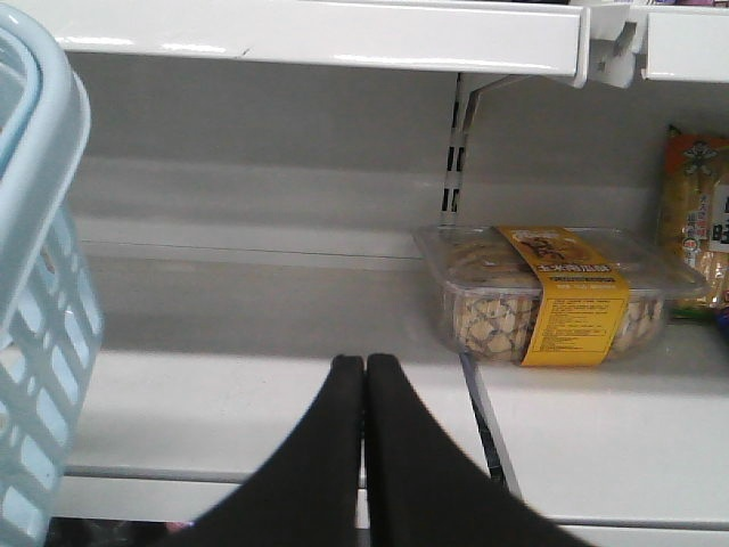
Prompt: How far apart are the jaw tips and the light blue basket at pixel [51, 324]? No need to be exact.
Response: approx. 15 centimetres

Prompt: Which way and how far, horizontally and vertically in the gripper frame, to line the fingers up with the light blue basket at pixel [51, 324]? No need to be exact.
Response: left 12 centimetres and down 3 centimetres

